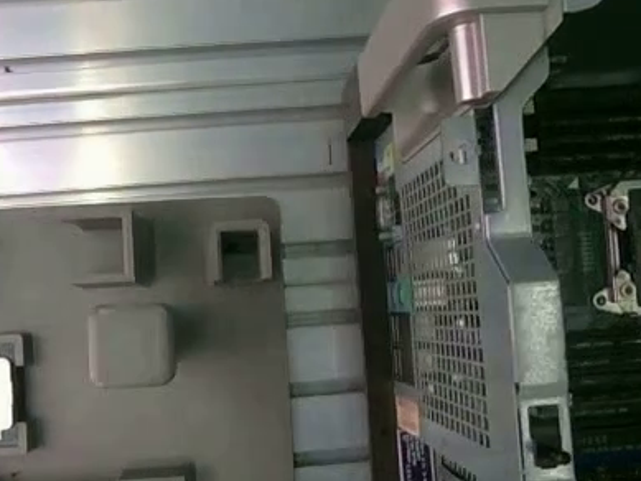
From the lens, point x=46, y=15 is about 15 inches away.
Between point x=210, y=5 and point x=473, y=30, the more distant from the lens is point x=210, y=5.
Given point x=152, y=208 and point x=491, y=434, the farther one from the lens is point x=152, y=208.
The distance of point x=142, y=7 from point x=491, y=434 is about 12 inches.
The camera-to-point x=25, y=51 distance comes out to 14 inches.
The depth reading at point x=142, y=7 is 15 inches.
